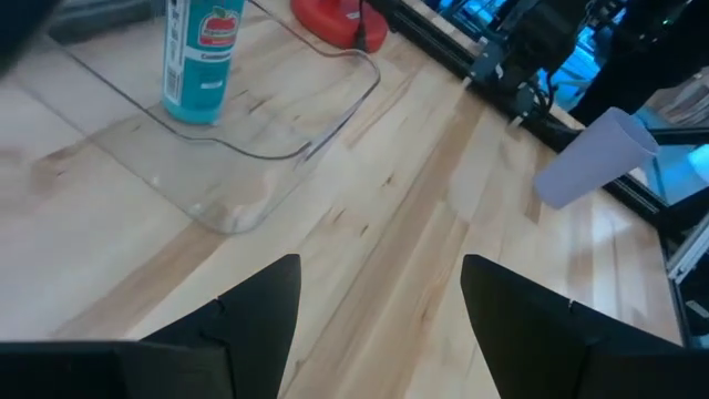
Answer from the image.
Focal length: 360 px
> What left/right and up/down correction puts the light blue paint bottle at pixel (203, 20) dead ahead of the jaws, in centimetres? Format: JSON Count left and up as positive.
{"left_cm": 11.5, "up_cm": 8.9}
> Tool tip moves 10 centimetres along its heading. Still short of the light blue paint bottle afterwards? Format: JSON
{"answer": true}
